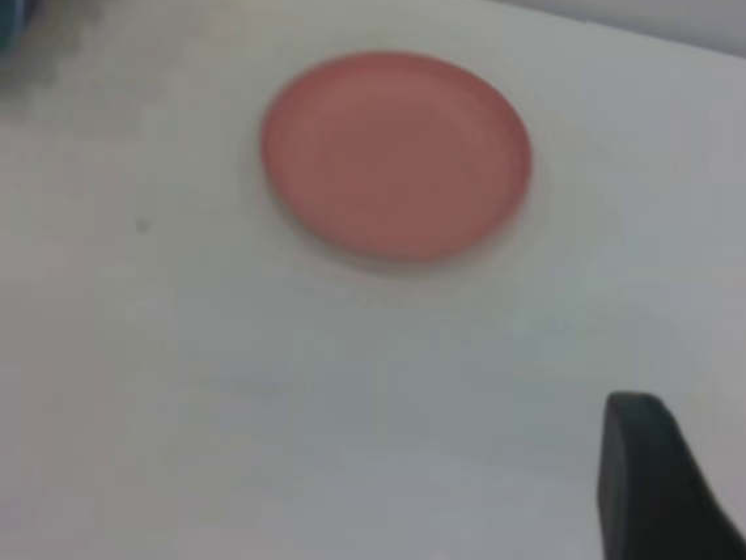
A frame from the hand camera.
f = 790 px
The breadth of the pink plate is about 20.2 cm.
